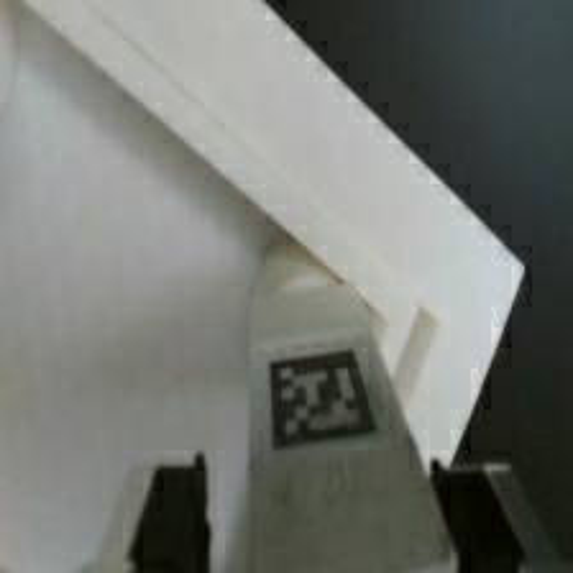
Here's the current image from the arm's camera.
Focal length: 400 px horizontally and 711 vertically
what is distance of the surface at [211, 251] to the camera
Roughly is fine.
138mm
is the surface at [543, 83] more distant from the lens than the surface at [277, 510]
yes
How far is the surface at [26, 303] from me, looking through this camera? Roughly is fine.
137mm
